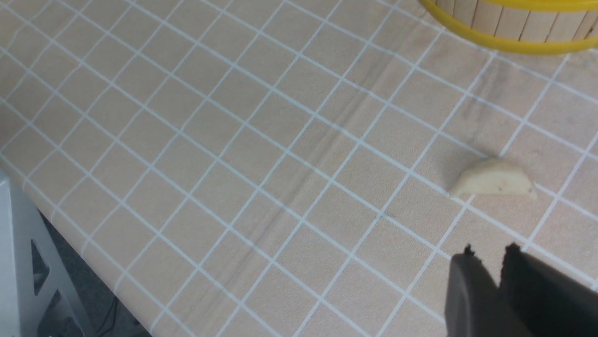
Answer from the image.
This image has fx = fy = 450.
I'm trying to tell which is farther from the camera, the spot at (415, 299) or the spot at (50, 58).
The spot at (50, 58).
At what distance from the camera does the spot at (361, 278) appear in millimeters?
343 mm.
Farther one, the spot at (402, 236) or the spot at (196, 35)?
The spot at (196, 35).
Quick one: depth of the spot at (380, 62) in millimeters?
401 mm.
